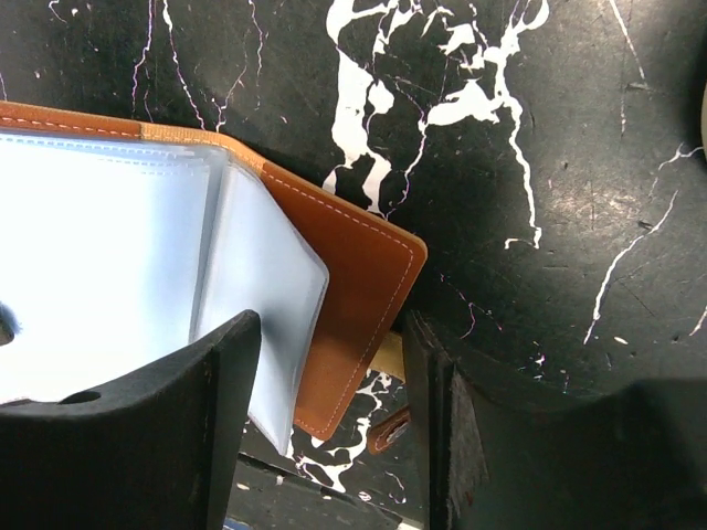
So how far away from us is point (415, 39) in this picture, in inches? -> Approx. 4.5 inches.
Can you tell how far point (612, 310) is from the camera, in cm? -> Approx. 13.5 centimetres.
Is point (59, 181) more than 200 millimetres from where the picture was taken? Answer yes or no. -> No.
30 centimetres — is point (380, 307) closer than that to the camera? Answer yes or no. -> Yes.
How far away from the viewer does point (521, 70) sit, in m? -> Approx. 0.111 metres.
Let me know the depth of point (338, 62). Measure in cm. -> Approx. 12.2 centimetres.
